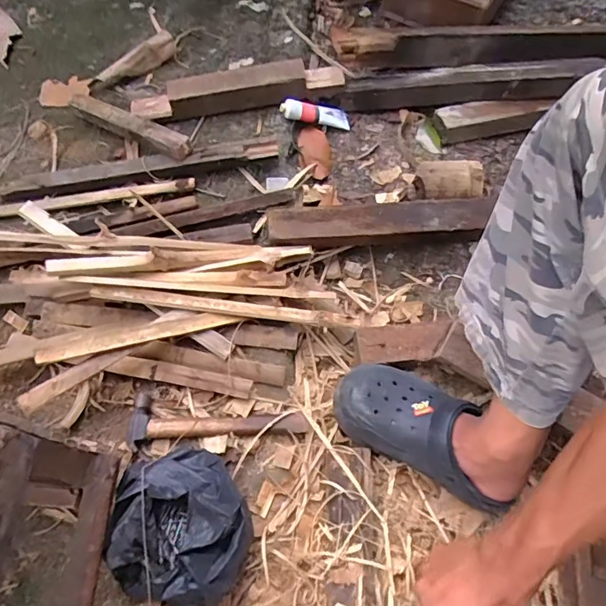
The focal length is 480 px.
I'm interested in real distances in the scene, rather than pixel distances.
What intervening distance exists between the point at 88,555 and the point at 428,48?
960mm

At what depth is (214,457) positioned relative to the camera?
0.64 metres

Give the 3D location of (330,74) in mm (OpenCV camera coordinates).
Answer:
(51, -425, 893)

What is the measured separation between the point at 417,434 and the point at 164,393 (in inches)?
14.15

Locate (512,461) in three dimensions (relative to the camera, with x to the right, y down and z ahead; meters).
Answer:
(0.246, 0.185, 0.563)

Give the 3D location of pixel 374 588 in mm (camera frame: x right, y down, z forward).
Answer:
(90, 360, 606)

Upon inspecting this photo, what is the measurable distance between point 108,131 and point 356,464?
724 mm

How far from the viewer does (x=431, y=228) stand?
30.58 inches

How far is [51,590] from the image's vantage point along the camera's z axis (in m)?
0.60

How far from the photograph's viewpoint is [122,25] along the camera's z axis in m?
1.01

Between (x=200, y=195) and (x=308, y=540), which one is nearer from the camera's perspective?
(x=308, y=540)

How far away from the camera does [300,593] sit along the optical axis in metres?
0.60

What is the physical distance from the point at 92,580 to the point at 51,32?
1010 mm

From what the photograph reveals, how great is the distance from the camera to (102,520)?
56.6 centimetres

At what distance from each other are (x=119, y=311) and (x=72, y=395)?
13.8 centimetres

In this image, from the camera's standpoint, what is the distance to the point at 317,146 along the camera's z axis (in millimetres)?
891

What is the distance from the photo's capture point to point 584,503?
0.35 meters

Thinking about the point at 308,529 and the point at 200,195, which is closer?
the point at 308,529

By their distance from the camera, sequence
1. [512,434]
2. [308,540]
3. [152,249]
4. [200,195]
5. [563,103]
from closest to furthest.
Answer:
[563,103] → [512,434] → [308,540] → [152,249] → [200,195]

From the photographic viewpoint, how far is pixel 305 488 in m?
0.65

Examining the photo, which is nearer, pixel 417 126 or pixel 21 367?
pixel 21 367

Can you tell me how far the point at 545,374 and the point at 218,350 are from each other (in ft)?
1.37

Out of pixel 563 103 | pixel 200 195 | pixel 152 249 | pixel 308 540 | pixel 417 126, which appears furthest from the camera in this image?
pixel 417 126
